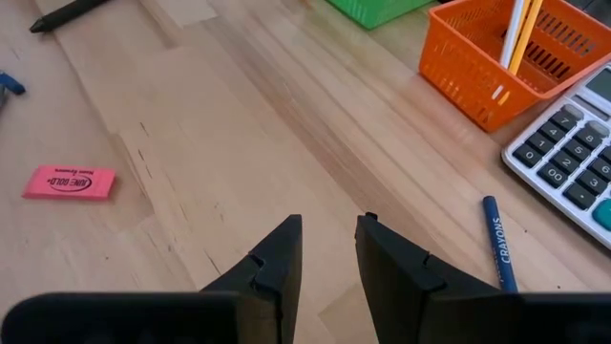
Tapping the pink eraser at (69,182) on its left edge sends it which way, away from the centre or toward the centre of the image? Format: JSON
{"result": "toward the centre"}
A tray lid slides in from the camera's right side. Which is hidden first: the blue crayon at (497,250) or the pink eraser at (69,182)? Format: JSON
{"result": "the blue crayon"}
